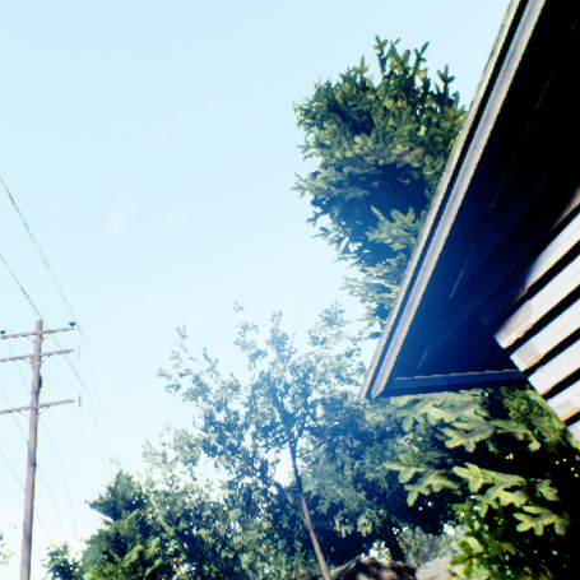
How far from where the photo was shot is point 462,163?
147 inches

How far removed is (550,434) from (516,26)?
661 centimetres

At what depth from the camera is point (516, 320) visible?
378cm

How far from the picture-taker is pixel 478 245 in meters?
4.17

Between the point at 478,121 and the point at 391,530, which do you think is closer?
the point at 478,121

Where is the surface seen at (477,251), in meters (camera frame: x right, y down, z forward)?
(1.75, -0.33, 4.17)

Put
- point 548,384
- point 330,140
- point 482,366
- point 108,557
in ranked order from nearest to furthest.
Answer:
1. point 548,384
2. point 482,366
3. point 330,140
4. point 108,557

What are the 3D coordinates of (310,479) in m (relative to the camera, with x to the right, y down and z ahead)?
(2.40, 23.45, 48.34)

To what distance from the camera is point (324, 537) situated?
151 feet

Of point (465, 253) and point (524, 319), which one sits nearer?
point (524, 319)

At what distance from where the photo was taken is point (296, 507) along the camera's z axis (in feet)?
95.1

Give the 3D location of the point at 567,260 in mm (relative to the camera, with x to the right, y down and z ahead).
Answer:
(2121, -194, 3479)

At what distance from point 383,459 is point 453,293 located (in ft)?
138

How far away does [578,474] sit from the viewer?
9147 mm

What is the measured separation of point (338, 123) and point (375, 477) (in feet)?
136

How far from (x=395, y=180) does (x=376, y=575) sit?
1425 inches

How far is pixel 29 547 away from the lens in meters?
7.50

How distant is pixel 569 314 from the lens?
3.43m

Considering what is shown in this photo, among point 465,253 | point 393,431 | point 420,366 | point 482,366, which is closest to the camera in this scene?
point 465,253

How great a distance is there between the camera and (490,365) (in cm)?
521

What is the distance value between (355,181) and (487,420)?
161 ft

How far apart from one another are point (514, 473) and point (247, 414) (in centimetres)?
2219

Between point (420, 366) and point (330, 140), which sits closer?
point (420, 366)
